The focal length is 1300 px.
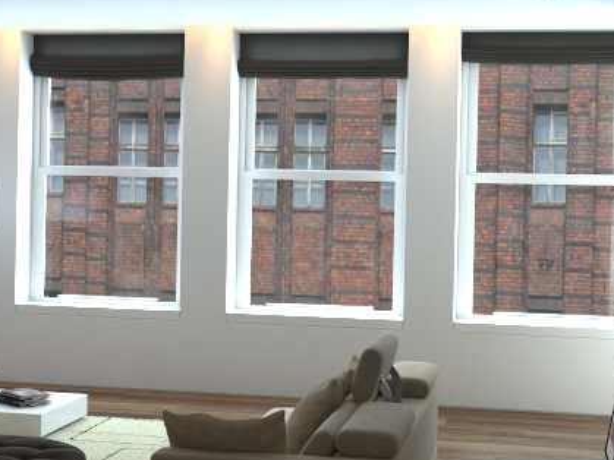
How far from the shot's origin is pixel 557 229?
10499mm

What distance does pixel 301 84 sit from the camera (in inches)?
428

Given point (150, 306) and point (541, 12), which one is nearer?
point (541, 12)

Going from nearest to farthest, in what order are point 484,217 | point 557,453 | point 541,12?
1. point 557,453
2. point 541,12
3. point 484,217

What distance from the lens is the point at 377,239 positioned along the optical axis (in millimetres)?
10750

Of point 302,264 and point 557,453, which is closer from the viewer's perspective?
point 557,453

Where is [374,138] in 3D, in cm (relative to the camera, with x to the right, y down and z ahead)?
(55, -76, 1077)

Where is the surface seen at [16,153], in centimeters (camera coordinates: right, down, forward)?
(-246, -65, 1091)

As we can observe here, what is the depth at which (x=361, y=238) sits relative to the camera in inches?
424

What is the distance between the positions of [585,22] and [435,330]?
264 centimetres

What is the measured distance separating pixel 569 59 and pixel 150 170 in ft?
11.8

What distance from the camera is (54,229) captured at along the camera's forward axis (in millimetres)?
11226

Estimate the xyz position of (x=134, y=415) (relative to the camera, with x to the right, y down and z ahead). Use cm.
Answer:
(-128, 137, 958)

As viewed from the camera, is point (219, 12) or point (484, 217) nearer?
point (219, 12)

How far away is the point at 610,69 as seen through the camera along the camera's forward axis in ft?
34.2

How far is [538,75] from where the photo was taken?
34.5 feet

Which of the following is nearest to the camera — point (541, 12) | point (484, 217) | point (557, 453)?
point (557, 453)

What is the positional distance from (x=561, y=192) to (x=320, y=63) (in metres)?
2.21

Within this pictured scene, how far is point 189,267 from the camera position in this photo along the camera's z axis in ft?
35.0

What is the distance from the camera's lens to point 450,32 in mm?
10275

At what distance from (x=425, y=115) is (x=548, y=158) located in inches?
42.5

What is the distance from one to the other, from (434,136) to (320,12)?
1490 millimetres

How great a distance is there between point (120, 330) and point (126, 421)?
5.50ft
